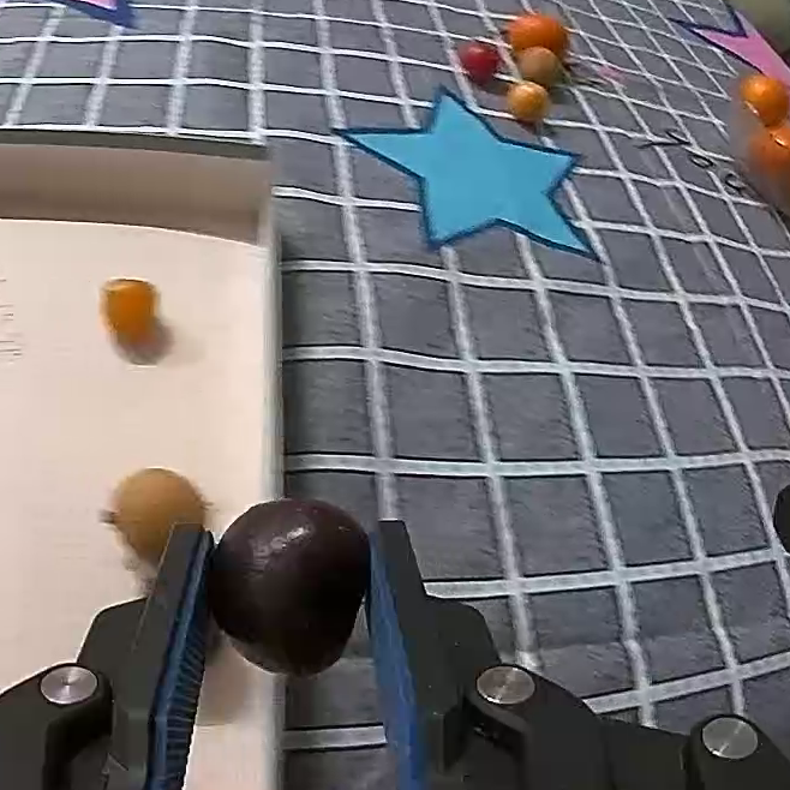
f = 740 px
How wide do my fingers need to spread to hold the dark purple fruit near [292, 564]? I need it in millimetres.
24 millimetres.
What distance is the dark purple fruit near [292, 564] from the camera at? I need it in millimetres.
108 millimetres.
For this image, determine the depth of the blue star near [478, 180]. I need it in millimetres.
339 millimetres.
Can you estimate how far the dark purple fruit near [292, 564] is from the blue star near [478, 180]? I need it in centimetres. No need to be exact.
27 centimetres.
